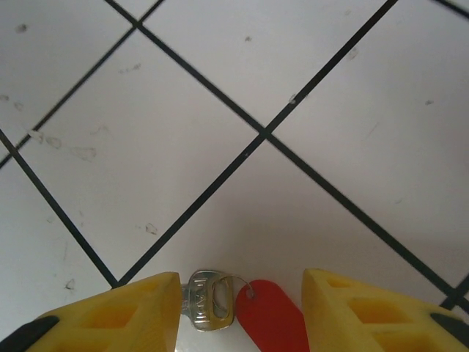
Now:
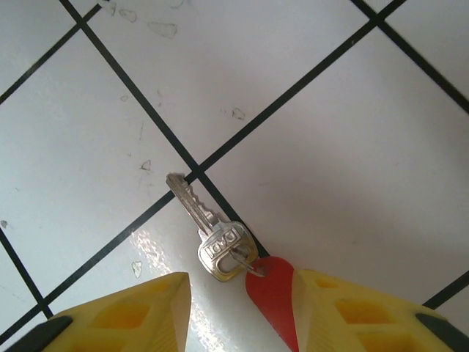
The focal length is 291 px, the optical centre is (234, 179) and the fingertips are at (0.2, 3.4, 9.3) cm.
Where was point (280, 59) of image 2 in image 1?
[184, 175]
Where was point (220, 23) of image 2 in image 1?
[132, 145]
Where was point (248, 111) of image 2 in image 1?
[159, 225]
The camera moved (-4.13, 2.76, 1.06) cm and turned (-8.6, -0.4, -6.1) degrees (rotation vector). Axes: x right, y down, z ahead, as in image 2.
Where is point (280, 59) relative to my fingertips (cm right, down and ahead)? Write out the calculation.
Same point in image 1: (184, 175)
Lens distortion: small
Without the rotation = (184, 175) rotated by (8.6, 0.4, 6.1) degrees = (188, 126)
Shift in x = 188 - 280 = -92 px
Pixels from centre = 188 - 234 = -46 px
Depth = (focal length · move right - pixels from centre · move ahead) / shift = (291 · (-4.13) - (-46) · 1.06) / (-92) = (-1201.83 - (-48.76)) / (-92) = -1153.07 / (-92) = 12.5 cm
Right of the camera = (x - centre x) · depth / focal length = (280 - 234) · 12.5 / 291 = 2.0 cm
Down from the camera = (y - centre y) · depth / focal length = (59 - 179) · 12.5 / 291 = -5.2 cm
Offset = (right, down, depth) - fingertips = (2.0, -5.2, 12.5) - (0.2, 3.4, 9.3) = (1.8, -8.6, 3.2) cm
If I closed now, would that point be between the fingertips? no
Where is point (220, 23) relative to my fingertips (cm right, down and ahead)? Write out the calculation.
Same point in image 1: (132, 145)
Lens distortion: small
Without the rotation = (132, 145) rotated by (8.6, 0.4, 6.1) degrees = (138, 89)
Shift in x = 138 - 220 = -82 px
Pixels from centre = 138 - 234 = -96 px
Depth = (focal length · move right - pixels from centre · move ahead) / shift = (291 · (-4.13) - (-96) · 1.06) / (-82) = (-1201.83 - (-101.76)) / (-82) = -1100.07 / (-82) = 13.4 cm
Right of the camera = (x - centre x) · depth / focal length = (220 - 234) · 13.4 / 291 = -0.6 cm
Down from the camera = (y - centre y) · depth / focal length = (23 - 179) · 13.4 / 291 = -7.2 cm
Offset = (right, down, depth) - fingertips = (-0.6, -7.2, 13.4) - (0.2, 3.4, 9.3) = (-0.8, -10.6, 4.1) cm
If I closed now, would that point be between the fingertips? no
